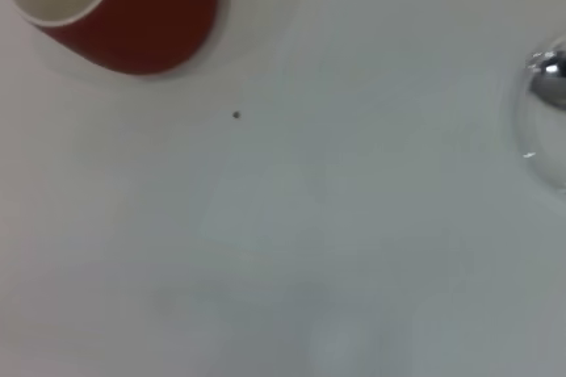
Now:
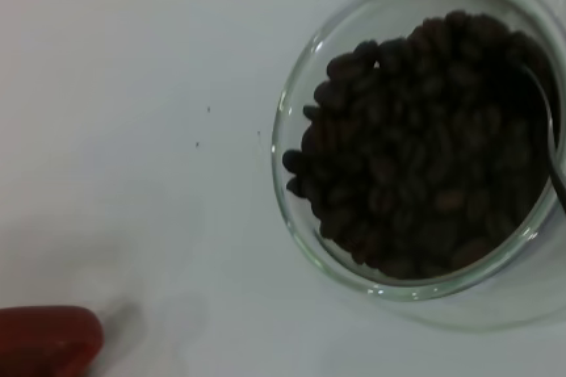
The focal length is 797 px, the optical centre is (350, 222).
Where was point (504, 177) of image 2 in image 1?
out of view
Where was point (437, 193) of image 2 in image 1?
out of view
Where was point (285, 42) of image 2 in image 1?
out of view
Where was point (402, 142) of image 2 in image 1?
out of view
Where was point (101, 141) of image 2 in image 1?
out of view
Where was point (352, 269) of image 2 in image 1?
out of view
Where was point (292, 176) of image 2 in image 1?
out of view
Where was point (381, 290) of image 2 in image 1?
out of view
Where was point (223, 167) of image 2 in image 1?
out of view
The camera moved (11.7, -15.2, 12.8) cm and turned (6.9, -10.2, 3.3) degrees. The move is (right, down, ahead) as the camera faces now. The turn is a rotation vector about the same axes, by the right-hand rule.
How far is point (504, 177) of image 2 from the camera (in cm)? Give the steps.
Match in image 1: out of view, so can't triangulate
Depth ≈ 20.3 cm
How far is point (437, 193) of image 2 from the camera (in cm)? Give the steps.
Match in image 1: out of view, so can't triangulate
Depth ≈ 21.0 cm
